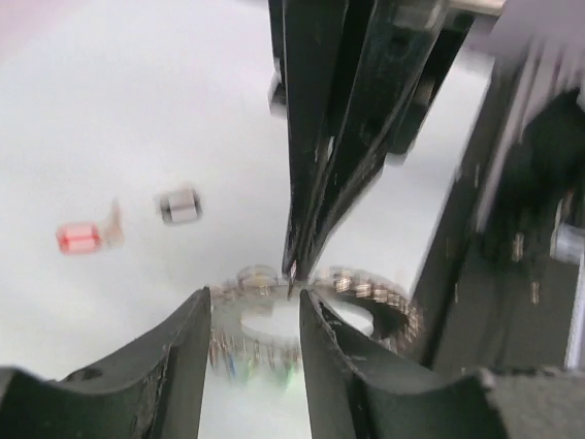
**Question:** Horizontally in the image, which side of the red-tagged key @ column 80, row 238 is the gripper on?
**Answer:** right

**Question:** For the dark-tagged key @ column 180, row 205 to end up at the red-tagged key @ column 80, row 238, does it shift right or left?
**Answer:** left

